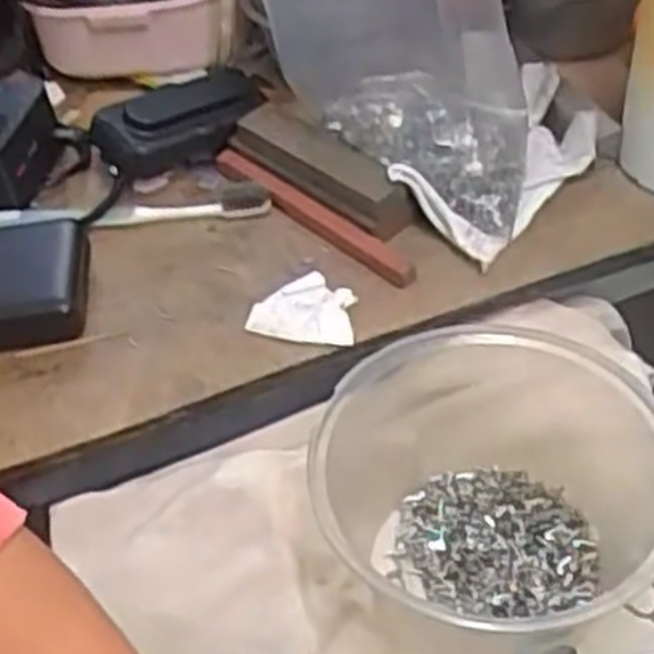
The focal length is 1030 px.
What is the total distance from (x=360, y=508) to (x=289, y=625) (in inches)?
2.88

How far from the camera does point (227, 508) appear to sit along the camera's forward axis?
46.2 cm

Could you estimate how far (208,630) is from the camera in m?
0.435

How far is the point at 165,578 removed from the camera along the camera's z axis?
1.481 ft

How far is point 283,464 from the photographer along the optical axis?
478 mm

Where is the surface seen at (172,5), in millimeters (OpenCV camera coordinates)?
(-96, -199, 631)

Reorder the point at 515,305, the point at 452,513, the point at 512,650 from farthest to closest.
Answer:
the point at 515,305, the point at 452,513, the point at 512,650

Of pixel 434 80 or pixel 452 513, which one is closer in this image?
pixel 452 513

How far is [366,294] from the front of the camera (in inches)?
21.10

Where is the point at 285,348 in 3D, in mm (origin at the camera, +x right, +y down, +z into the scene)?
(-21, 11, 507)

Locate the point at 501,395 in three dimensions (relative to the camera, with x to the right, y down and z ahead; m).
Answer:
(0.086, 0.034, 0.507)

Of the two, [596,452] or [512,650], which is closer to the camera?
[512,650]

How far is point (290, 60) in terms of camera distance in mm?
606

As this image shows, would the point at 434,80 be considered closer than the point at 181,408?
No

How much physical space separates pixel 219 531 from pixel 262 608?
0.133 ft

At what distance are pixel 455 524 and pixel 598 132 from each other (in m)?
0.238

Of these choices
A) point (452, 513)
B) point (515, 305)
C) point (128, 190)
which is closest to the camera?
point (452, 513)

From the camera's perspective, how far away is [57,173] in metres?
0.626

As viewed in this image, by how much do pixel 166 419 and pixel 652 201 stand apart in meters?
0.285

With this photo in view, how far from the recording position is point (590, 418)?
49.5 centimetres

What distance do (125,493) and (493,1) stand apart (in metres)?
0.329

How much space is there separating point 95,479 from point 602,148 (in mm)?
325

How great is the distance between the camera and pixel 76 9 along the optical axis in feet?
2.085
